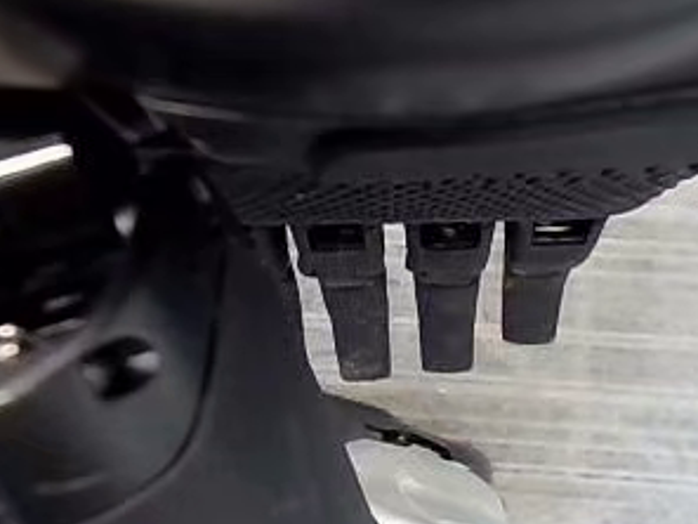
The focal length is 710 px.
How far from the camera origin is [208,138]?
67 millimetres

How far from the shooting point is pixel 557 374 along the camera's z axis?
0.586m

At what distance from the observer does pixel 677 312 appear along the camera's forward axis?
22.41 inches

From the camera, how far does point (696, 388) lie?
1.841ft

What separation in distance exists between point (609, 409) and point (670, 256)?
14.0 centimetres

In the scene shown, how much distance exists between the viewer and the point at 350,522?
81mm

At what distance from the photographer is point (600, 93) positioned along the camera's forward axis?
6.3cm

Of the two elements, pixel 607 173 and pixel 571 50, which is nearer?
pixel 571 50

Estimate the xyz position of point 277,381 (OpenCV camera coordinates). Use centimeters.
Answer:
(-0.7, 1.2, 7.0)

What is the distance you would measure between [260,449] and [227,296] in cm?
1.5

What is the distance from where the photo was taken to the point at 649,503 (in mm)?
561

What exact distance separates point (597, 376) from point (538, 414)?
0.195ft

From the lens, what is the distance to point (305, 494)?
72mm

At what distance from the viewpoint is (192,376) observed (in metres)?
0.060

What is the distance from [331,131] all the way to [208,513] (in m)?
0.036

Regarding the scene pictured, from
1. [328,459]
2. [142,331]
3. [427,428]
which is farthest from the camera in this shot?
[427,428]

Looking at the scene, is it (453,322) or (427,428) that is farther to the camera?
(427,428)

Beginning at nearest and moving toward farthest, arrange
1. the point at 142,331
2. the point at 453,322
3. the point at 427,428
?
the point at 142,331, the point at 453,322, the point at 427,428

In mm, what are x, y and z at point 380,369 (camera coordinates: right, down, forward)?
(8, 27, 175)

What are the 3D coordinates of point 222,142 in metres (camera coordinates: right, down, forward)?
(-0.011, -0.011, 0.067)
